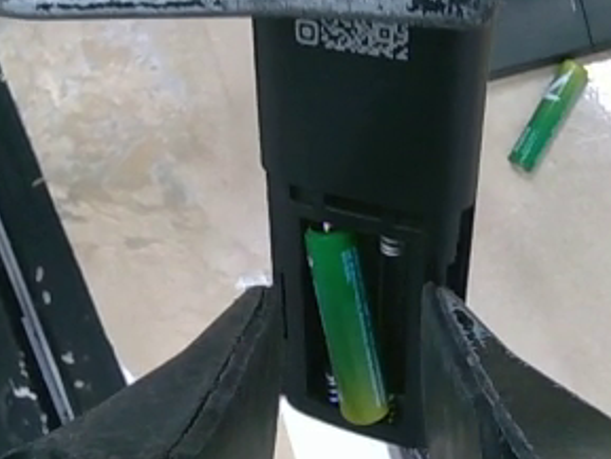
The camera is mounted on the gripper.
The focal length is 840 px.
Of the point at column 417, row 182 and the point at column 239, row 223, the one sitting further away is the point at column 239, row 223.
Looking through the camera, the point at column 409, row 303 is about 152 millimeters away.
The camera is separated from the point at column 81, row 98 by 378 millimeters.
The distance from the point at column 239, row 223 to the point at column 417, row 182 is 215 millimeters.
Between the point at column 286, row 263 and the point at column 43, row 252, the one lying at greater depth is the point at column 43, row 252.
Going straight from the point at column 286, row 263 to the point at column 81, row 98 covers 248 millimeters.
